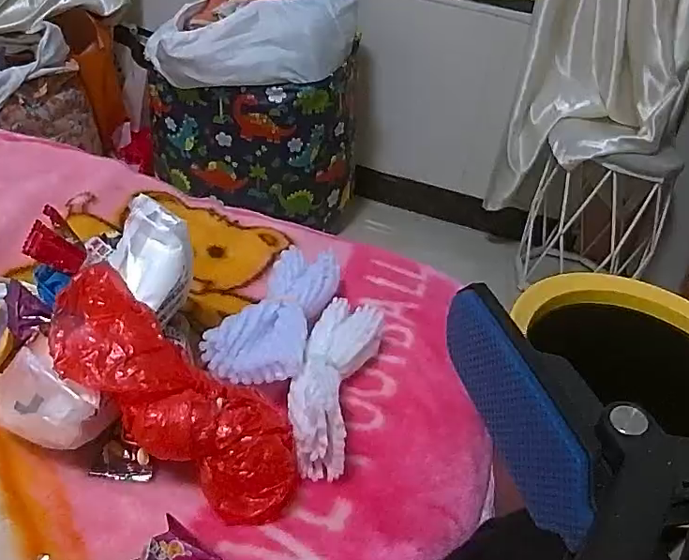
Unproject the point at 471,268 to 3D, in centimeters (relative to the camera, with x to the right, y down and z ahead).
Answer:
(34.1, -1.9, 153.4)

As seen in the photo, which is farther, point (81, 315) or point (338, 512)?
point (338, 512)

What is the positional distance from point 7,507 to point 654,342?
52.7cm

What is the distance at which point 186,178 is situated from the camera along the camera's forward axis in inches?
53.97

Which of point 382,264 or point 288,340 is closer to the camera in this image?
point 288,340

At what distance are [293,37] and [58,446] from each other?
108.8 cm

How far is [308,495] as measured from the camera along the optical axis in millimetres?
296

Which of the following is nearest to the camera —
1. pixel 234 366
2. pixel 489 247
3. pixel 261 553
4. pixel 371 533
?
pixel 261 553

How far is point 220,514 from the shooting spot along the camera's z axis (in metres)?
0.260

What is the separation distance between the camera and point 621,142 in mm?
1186

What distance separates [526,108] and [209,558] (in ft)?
4.419

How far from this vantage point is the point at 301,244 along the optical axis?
0.506 m

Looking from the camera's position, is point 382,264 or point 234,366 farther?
point 382,264

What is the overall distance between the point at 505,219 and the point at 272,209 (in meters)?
0.712

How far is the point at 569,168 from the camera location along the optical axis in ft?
4.142

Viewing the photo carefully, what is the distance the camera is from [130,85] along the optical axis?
5.610 feet

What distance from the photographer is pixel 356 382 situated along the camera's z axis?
38.1 centimetres

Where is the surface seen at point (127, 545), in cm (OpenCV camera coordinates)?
(-9.1, 13.1, 24.0)

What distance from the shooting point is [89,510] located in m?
0.247

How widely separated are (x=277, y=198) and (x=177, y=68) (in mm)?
382

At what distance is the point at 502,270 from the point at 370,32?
0.753 metres

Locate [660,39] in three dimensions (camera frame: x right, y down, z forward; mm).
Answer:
(757, -475, 1101)

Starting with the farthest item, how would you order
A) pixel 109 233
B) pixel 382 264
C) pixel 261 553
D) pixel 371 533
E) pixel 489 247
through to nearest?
pixel 489 247 > pixel 382 264 > pixel 109 233 > pixel 371 533 > pixel 261 553
